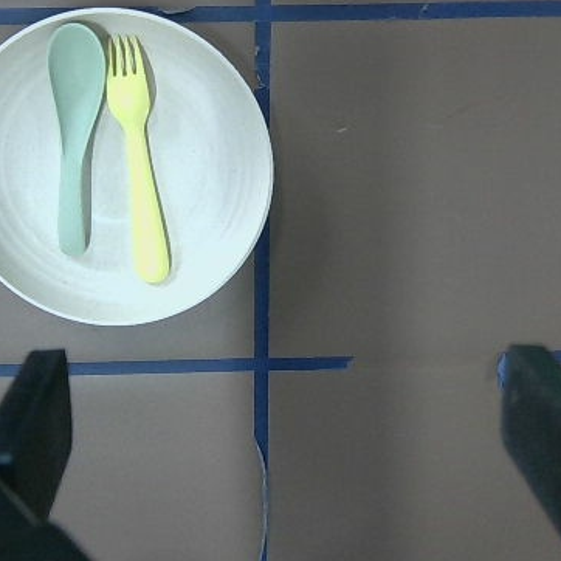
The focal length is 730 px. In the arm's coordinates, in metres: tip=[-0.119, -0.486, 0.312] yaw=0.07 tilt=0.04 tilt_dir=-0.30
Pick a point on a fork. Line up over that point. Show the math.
Fork: pixel (138, 177)
Spot straight below the gripper: (242, 146)
Offset right in the image ≈ -0.065 m
Offset up in the image ≈ -0.018 m
Image right, in the arm's axes = (cos(yaw), sin(yaw)) = (cos(0.07), sin(0.07)) = (0.998, 0.070)
Image up, in the arm's axes = (-sin(yaw), cos(yaw)) = (-0.070, 0.998)
Move = offset right × image right + offset up × image up = -0.065 × (0.998, 0.070) + (-0.018) × (-0.070, 0.998) = (-0.064, -0.023) m
Target = tip + move = (-0.119, -0.486) + (-0.064, -0.023) = (-0.183, -0.509) m
Distance to move = √((-0.064)² + (-0.023)²) = 0.068 m
Lined up before the move (within 0.02 m)? 0.068 ≥ 0.02, so no
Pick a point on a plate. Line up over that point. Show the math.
Plate: pixel (5, 163)
Spot straight below the gripper: (242, 146)
Offset right in the image ≈ -0.149 m
Offset up in the image ≈ -0.009 m
Image right, in the arm's axes = (cos(yaw), sin(yaw)) = (cos(0.07), sin(0.07)) = (0.998, 0.070)
Image up, in the arm's axes = (-sin(yaw), cos(yaw)) = (-0.070, 0.998)
Move = offset right × image right + offset up × image up = -0.149 × (0.998, 0.070) + (-0.009) × (-0.070, 0.998) = (-0.148, -0.019) m
Target = tip + move = (-0.119, -0.486) + (-0.148, -0.019) = (-0.267, -0.505) m
Distance to move = √((-0.148)² + (-0.019)²) = 0.149 m
Lined up before the move (within 0.02 m)? 0.149 ≥ 0.02, so no
